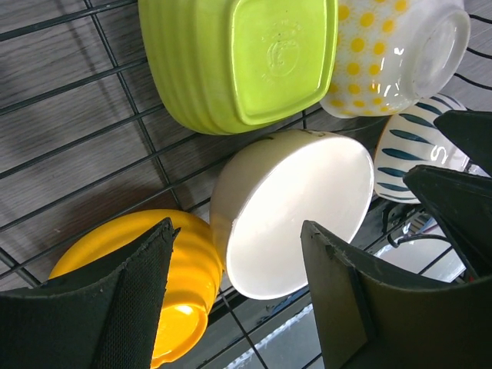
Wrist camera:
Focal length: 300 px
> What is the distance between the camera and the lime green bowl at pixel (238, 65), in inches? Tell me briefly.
5.1 inches or so.
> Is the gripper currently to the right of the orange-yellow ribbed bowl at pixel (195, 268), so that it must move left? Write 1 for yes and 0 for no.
1
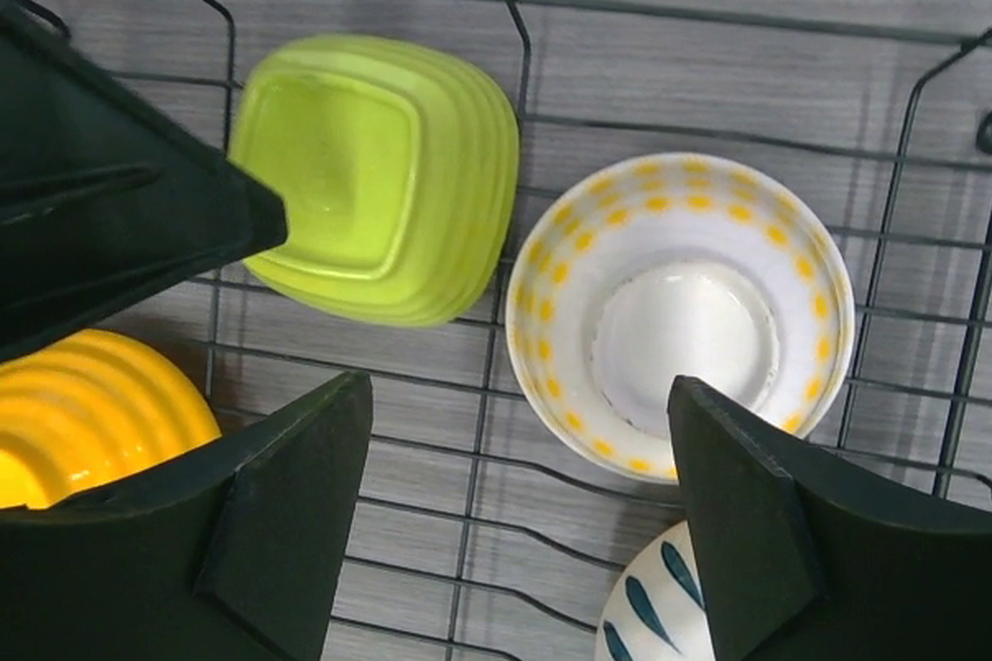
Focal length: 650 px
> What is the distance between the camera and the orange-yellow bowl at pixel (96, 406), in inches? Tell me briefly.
9.4 inches or so.
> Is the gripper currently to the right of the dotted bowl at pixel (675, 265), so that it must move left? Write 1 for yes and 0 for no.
0
